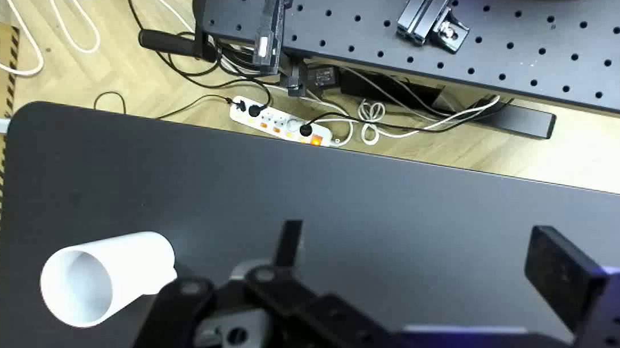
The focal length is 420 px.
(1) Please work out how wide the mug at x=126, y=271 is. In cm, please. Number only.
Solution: 8.1
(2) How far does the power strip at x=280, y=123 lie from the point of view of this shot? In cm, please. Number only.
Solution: 133.3
